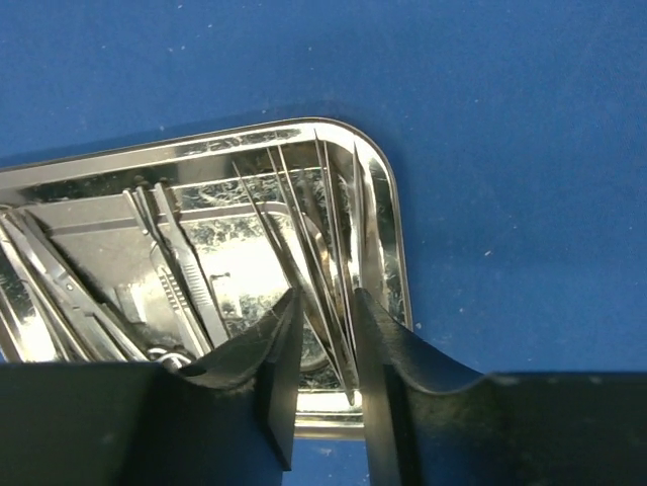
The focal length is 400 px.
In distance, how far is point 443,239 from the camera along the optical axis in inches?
6.78

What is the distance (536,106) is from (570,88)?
0.013 meters

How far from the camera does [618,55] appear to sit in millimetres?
138

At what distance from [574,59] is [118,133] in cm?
19.2

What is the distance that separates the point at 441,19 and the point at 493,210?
0.076 metres

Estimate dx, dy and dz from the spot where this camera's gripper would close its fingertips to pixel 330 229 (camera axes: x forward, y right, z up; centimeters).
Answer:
(3.0, 0.1, 2.7)

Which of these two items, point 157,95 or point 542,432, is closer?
point 542,432

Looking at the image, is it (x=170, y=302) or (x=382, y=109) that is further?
(x=170, y=302)

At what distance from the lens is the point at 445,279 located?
179 mm

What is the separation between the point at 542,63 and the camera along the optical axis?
143 millimetres

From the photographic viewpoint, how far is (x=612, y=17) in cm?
13.5

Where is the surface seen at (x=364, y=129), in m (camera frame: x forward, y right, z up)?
(0.163, 0.013, 0.049)

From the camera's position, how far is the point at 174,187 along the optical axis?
18.8 cm

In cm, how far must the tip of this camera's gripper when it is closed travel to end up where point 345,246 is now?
3.9

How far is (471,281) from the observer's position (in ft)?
0.581

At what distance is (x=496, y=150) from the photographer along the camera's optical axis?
15.6 cm

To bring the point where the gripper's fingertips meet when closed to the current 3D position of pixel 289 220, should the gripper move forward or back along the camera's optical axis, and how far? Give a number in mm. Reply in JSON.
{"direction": "forward", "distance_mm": 34}

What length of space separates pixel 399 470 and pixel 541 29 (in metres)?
0.150

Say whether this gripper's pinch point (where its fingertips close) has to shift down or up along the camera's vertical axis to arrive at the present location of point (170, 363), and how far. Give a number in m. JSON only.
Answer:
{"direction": "down", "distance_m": 0.047}

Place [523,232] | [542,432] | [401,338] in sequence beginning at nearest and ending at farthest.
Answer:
1. [542,432]
2. [401,338]
3. [523,232]

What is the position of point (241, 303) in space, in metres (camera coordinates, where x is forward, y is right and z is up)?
(0.204, -0.046, -0.028)

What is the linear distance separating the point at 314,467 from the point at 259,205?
6.40 inches

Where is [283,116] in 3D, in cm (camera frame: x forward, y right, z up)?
(16.7, -2.0, 5.6)

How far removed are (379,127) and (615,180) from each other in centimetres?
9.4

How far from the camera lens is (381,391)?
7.3 centimetres

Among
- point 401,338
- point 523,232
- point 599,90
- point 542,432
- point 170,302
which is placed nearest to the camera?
point 542,432

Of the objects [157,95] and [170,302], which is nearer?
[157,95]
